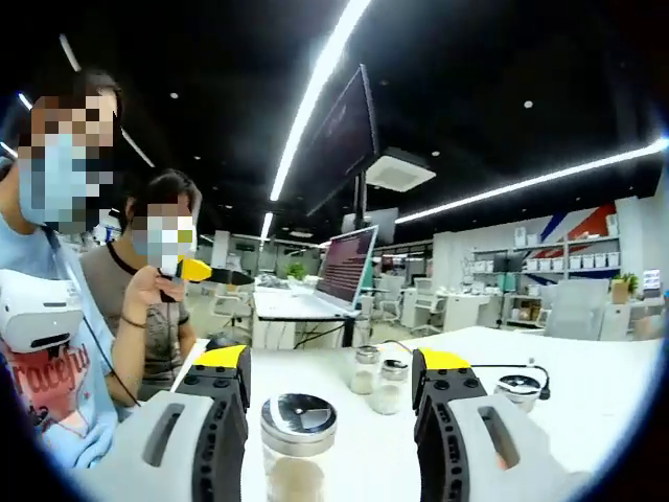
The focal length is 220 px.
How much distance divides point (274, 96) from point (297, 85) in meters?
0.313

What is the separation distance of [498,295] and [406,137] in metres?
3.253

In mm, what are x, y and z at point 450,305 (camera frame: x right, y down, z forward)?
(1854, 881, 3052)

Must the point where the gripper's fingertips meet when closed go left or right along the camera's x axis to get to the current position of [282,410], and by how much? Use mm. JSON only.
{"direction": "left", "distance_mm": 46}

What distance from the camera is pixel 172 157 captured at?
2.867 m

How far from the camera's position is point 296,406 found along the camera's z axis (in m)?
0.128

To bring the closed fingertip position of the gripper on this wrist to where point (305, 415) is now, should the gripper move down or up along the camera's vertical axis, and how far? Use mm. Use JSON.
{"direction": "down", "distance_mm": 57}

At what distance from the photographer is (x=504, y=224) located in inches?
161.76

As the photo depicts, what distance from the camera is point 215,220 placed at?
4.620 meters

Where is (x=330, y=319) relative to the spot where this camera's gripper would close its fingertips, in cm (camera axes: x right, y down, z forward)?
(-1.6, 12.0, 41.1)

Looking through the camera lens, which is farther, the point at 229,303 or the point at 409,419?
the point at 229,303

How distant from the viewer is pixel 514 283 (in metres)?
2.697

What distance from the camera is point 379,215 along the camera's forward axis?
6.570ft

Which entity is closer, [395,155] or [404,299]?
[395,155]

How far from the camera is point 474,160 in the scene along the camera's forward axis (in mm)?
2539

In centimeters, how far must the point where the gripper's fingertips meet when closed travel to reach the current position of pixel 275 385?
31.6

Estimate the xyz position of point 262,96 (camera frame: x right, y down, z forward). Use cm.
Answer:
(-75.5, -166.0, 187.1)

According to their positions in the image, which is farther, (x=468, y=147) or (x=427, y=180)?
(x=427, y=180)

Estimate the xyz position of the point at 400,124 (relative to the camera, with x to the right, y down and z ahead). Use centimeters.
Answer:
(79.1, -145.4, 217.3)

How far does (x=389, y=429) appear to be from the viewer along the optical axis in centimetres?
23.0

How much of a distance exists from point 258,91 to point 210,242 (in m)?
3.689

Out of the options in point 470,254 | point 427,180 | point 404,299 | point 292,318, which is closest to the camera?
point 292,318

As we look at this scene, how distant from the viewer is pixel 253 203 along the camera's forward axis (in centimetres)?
474.3

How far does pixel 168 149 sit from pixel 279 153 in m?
1.972

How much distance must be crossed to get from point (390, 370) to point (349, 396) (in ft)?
0.364

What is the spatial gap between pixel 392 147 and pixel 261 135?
69.94 inches

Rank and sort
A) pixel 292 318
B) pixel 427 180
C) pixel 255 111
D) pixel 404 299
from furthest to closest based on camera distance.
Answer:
pixel 404 299, pixel 427 180, pixel 255 111, pixel 292 318
